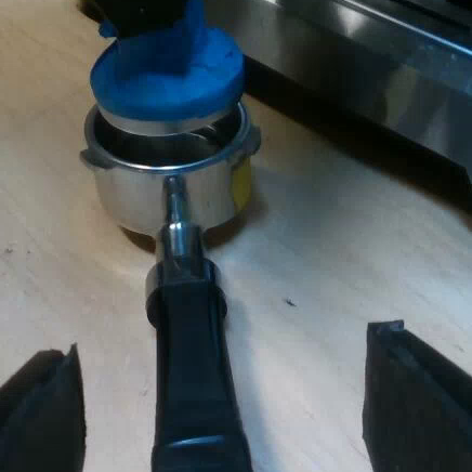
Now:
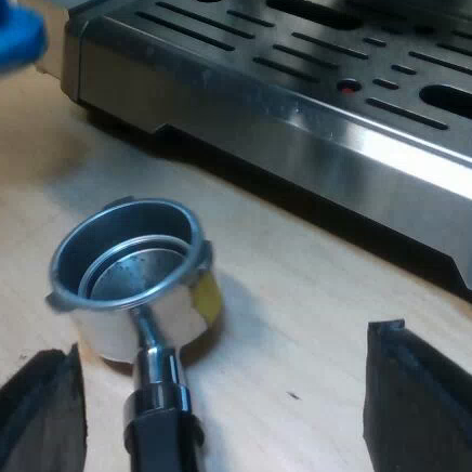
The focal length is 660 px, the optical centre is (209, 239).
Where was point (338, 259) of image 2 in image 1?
[342, 168]
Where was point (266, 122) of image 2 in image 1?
[277, 16]
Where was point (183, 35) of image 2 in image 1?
out of view
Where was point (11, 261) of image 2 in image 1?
out of view
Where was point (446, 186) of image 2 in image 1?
[466, 90]
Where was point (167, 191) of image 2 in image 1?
hidden
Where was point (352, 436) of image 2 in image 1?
[347, 345]
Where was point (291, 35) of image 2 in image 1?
out of view
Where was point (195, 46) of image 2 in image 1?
out of view
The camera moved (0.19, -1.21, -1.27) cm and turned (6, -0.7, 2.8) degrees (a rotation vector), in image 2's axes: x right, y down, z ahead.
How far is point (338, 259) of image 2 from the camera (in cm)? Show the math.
Same point in image 1: (342, 168)
Lens distortion: small
Corrected for the turn = (342, 168) rotated by (-6, 0.7, -2.8) degrees = (348, 231)
Shift in y = 231 - 259 = -28 px
Pixels from centre = 231 - 239 = -8 px
Depth = (focal length * move down - pixels from centre * move ahead) / shift = (660 * (-1.21) - (-8) * (-1.27)) / (-28) = (-798.6 - 10.16) / (-28) = -808.76 / (-28) = 28.9 cm
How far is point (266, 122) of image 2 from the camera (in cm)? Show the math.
Same point in image 1: (277, 16)
Lens distortion: small
Corrected for the turn = (277, 16) rotated by (-6, 0.7, -2.8) degrees = (274, 87)
Shift in y = 87 - 122 = -35 px
Pixels from centre = 87 - 239 = -152 px
Depth = (focal length * move down - pixels from centre * move ahead) / shift = (660 * (-1.21) - (-152) * (-1.27)) / (-35) = (-798.6 - 193.04) / (-35) = -991.64 / (-35) = 28.3 cm
